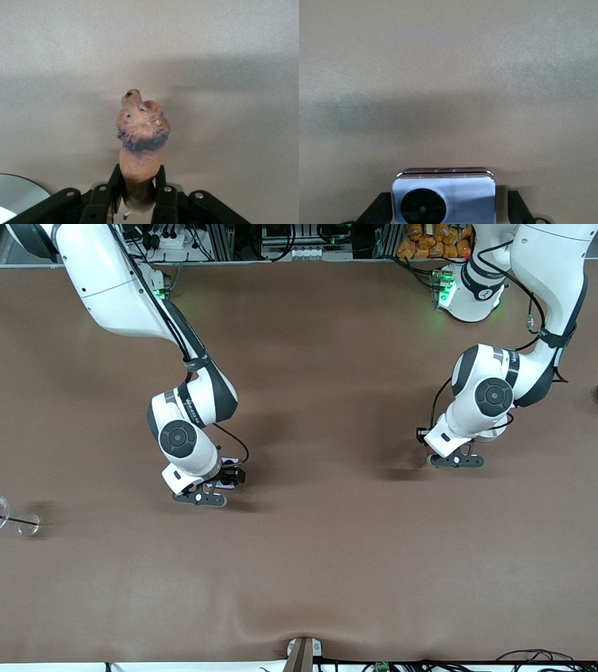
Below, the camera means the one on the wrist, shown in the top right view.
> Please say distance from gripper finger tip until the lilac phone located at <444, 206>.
Roughly 2.7 cm.
